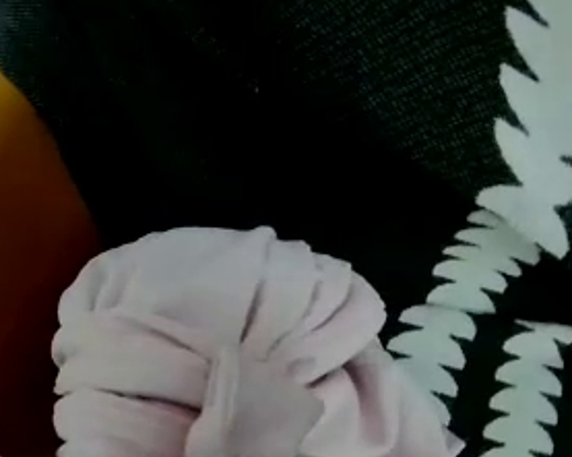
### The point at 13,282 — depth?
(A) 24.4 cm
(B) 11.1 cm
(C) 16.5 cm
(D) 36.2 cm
B

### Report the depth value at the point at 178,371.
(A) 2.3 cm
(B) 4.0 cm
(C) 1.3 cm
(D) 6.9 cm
D

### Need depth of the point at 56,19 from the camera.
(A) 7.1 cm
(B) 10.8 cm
B

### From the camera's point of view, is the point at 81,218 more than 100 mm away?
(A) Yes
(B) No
A

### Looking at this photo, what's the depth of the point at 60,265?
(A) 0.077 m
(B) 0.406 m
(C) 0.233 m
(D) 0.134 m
D

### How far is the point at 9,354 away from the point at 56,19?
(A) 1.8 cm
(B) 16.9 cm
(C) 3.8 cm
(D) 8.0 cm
B

